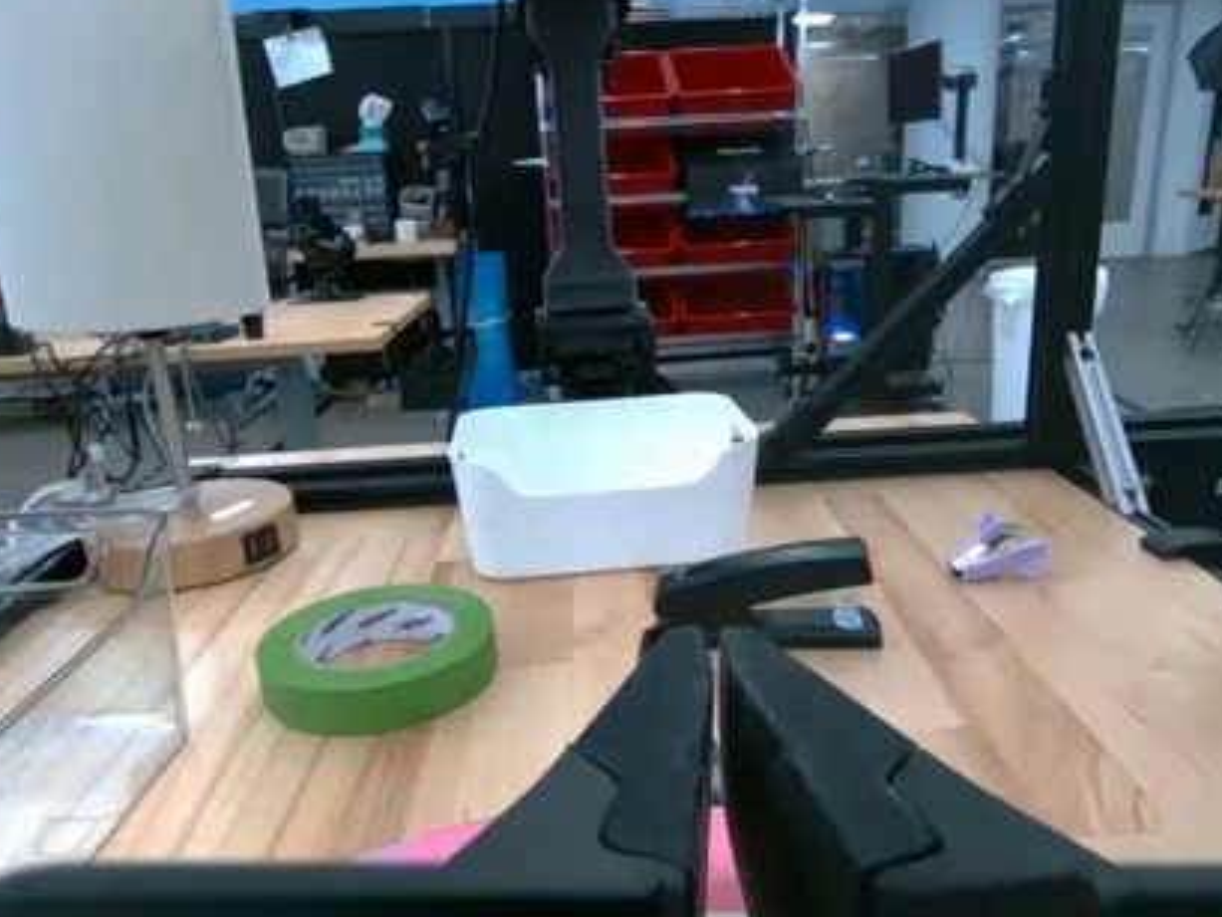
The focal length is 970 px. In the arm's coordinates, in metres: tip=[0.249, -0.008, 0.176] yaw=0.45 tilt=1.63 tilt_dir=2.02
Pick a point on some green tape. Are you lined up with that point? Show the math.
Green tape: at (333, 700)
Going straight down, the gripper lands: below the picture
Error right in the picture ~ -0.156 m
Error up in the picture ~ 0.306 m
Picture right, in the arm's axes = (cos(yaw), sin(yaw)) = (cos(0.45), sin(0.45)) = (0.900, 0.435)
Picture up, in the arm's axes = (-sin(yaw), cos(yaw)) = (-0.435, 0.900)
Move = error right * picture right + error up * picture up = -0.156 * (0.900, 0.435) + 0.306 * (-0.435, 0.900) = (-0.274, 0.208) m
New position = tip + move = (0.249, -0.008) + (-0.274, 0.208) = (-0.025, 0.200) m
Length of the move = sqrt((-0.274)**2 + 0.208**2) = 0.344 m
Lined up (within 0.02 m)? 0.344 >= 0.02, so no
